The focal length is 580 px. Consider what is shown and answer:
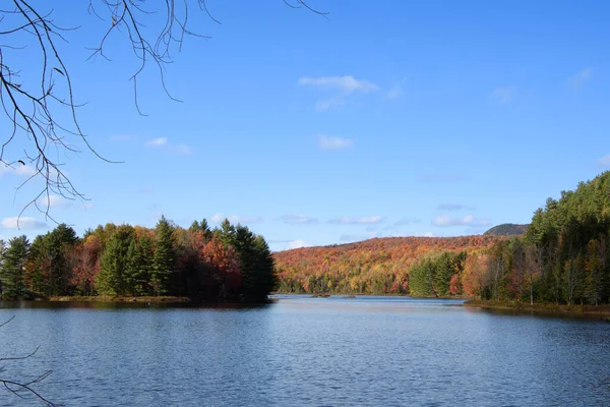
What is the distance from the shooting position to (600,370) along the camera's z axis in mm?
34219

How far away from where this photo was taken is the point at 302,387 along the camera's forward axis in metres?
27.5

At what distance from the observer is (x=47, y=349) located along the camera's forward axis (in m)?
39.2

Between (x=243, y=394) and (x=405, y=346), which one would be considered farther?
(x=405, y=346)

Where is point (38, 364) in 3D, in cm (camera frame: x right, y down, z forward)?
(-1512, 913, 3294)

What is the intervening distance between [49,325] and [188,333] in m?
15.3

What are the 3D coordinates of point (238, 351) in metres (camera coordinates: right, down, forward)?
(-4.61, 10.24, 40.25)

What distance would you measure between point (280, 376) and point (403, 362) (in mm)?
9493

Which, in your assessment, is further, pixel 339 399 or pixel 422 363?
pixel 422 363

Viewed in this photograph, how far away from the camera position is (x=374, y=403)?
24.5 meters

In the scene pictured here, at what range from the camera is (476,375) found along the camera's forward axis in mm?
32094

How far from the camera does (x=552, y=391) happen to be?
28.1 meters

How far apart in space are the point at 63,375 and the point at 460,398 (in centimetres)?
1953

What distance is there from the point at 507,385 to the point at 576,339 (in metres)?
25.5

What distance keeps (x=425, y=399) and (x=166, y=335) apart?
96.2ft

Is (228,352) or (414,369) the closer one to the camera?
(414,369)

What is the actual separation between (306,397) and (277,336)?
992 inches

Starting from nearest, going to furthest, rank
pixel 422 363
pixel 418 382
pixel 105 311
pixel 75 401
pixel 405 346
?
pixel 75 401 < pixel 418 382 < pixel 422 363 < pixel 405 346 < pixel 105 311

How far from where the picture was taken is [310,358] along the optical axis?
3706cm

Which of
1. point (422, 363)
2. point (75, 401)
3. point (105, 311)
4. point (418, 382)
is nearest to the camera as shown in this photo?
point (75, 401)

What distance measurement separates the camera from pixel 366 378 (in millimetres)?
30297

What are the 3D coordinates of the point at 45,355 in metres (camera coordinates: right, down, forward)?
(-16.28, 9.53, 36.44)

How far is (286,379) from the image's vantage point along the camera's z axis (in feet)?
97.3
